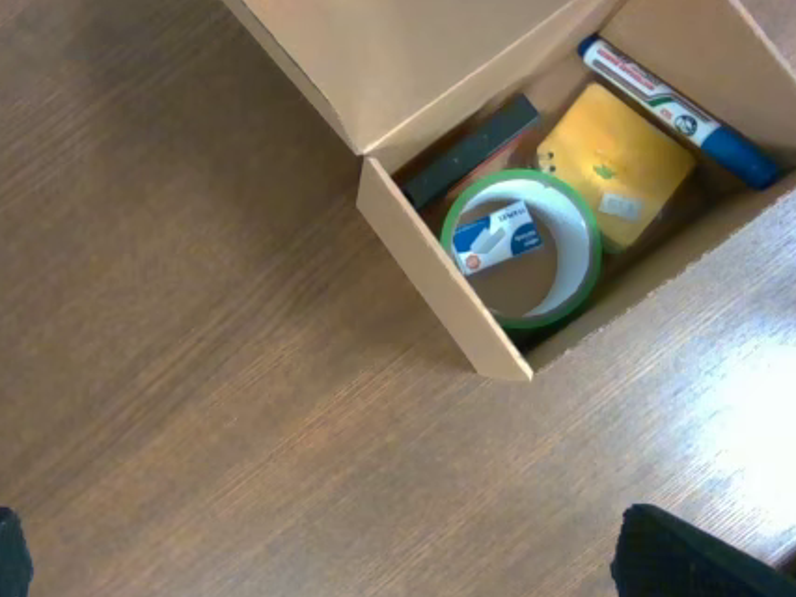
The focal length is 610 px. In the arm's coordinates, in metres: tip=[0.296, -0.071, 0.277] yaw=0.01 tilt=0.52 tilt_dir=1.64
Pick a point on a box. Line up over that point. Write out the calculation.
Box: at (405, 56)
Going straight down, the gripper lands at: (344, 404)
Error right in the image: about 0.030 m
Error up in the image: about 0.176 m
Image right, in the arm's axes = (cos(yaw), sin(yaw)) = (cos(0.01), sin(0.01)) = (1.000, 0.010)
Image up, in the arm's axes = (-sin(yaw), cos(yaw)) = (-0.010, 1.000)
Move = error right * image right + error up * image up = 0.030 * (1.000, 0.010) + 0.176 * (-0.010, 1.000) = (0.028, 0.176) m
Target = tip + move = (0.296, -0.071) + (0.028, 0.176) = (0.324, 0.105) m
Distance to move = sqrt(0.028^2 + 0.176^2) = 0.178 m
Lined up already (within 0.02 m)? 0.178 >= 0.02, so no
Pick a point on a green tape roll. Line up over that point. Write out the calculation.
Green tape roll: at (558, 208)
Going straight down, the gripper lands at: (344, 404)
Error right in the image: about 0.123 m
Error up in the image: about 0.117 m
Image right, in the arm's axes = (cos(yaw), sin(yaw)) = (cos(0.01), sin(0.01)) = (1.000, 0.010)
Image up, in the arm's axes = (-sin(yaw), cos(yaw)) = (-0.010, 1.000)
Move = error right * image right + error up * image up = 0.123 * (1.000, 0.010) + 0.117 * (-0.010, 1.000) = (0.122, 0.118) m
Target = tip + move = (0.296, -0.071) + (0.122, 0.118) = (0.418, 0.047) m
Distance to move = sqrt(0.122^2 + 0.118^2) = 0.170 m
Lined up already (within 0.02 m)? 0.170 >= 0.02, so no
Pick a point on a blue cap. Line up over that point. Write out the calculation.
Blue cap: at (724, 146)
Going straight down, the gripper lands at: (344, 404)
Error right in the image: about 0.208 m
Error up in the image: about 0.147 m
Image right, in the arm's axes = (cos(yaw), sin(yaw)) = (cos(0.01), sin(0.01)) = (1.000, 0.010)
Image up, in the arm's axes = (-sin(yaw), cos(yaw)) = (-0.010, 1.000)
Move = error right * image right + error up * image up = 0.208 * (1.000, 0.010) + 0.147 * (-0.010, 1.000) = (0.207, 0.149) m
Target = tip + move = (0.296, -0.071) + (0.207, 0.149) = (0.503, 0.078) m
Distance to move = sqrt(0.207^2 + 0.149^2) = 0.255 m
Lined up already (within 0.02 m)? 0.255 >= 0.02, so no
